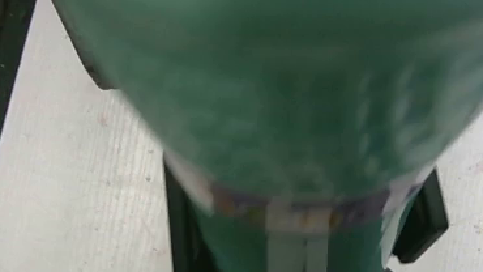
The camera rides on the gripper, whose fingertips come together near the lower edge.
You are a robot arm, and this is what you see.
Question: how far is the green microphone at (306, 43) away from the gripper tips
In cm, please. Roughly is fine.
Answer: 10 cm.

